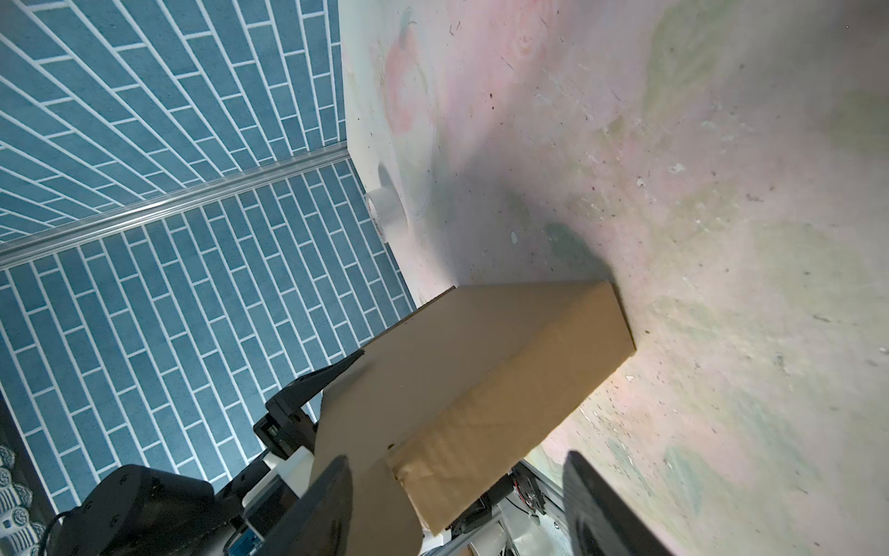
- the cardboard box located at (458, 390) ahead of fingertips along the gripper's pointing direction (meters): 0.06
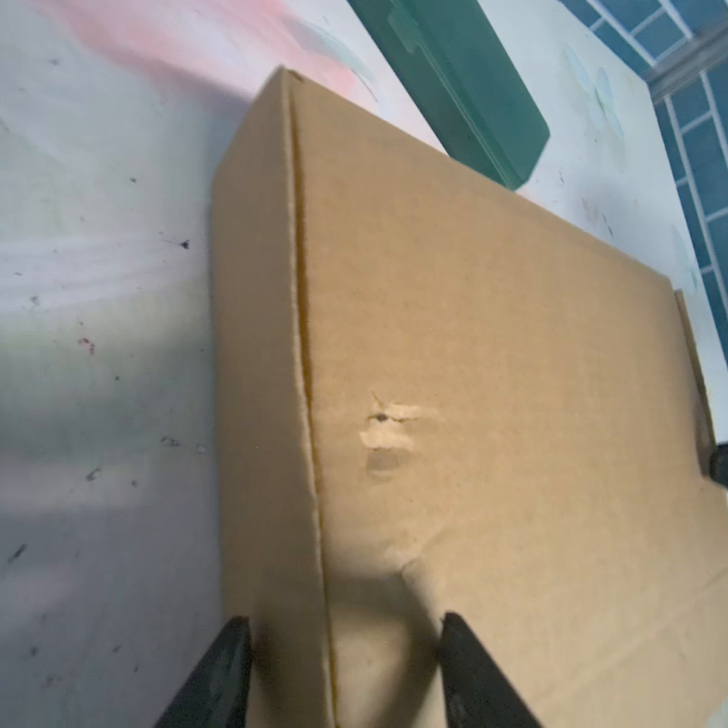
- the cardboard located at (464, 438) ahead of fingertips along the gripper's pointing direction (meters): 0.04
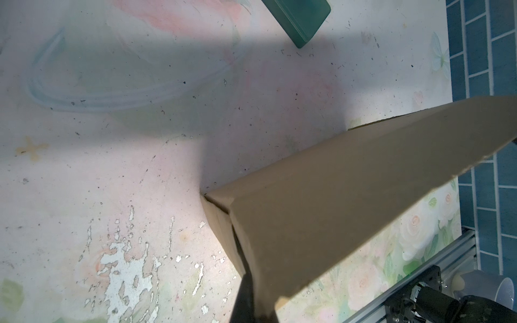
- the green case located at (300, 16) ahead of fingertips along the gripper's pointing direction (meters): 0.27
